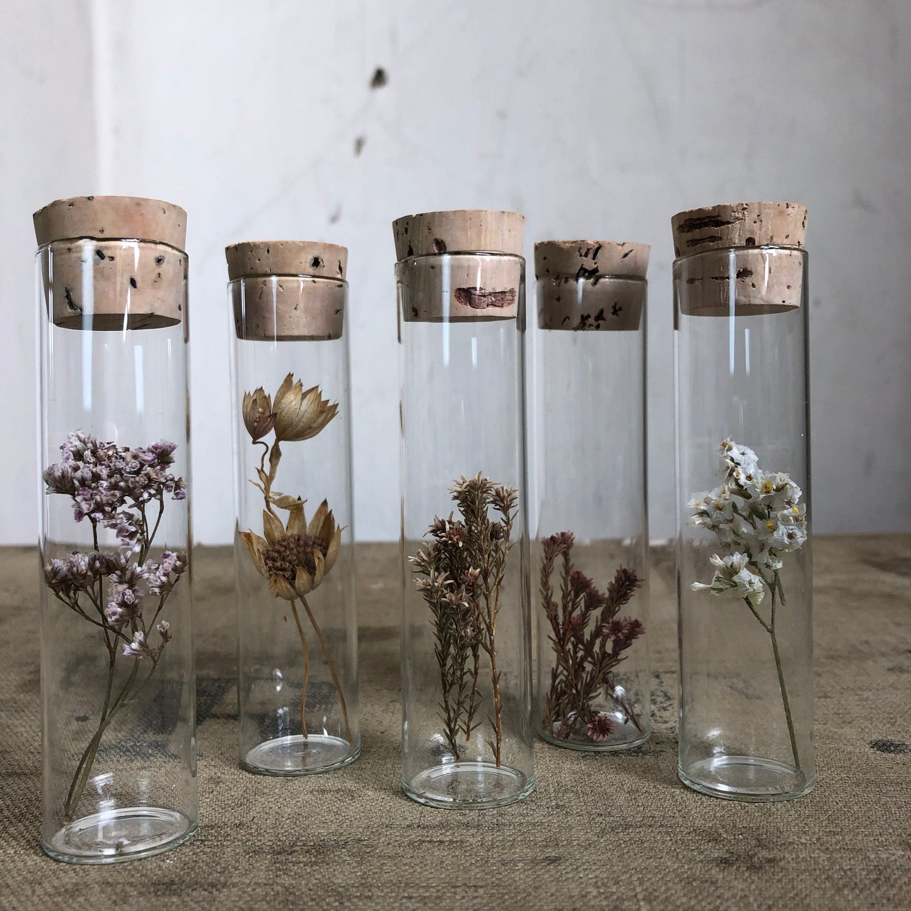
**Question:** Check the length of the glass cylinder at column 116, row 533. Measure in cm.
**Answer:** Roughly 13.2cm at its longest.

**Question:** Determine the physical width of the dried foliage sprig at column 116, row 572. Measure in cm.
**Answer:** Around 2.8cm across.

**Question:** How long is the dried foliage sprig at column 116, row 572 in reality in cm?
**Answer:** It's about 7.5cm long.

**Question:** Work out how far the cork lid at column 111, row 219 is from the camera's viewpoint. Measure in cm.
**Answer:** 29.0cm.

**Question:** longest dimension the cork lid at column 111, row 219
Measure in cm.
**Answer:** About 3.0cm, I think.

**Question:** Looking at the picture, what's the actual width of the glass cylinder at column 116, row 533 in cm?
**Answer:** Approximately 2.9cm.

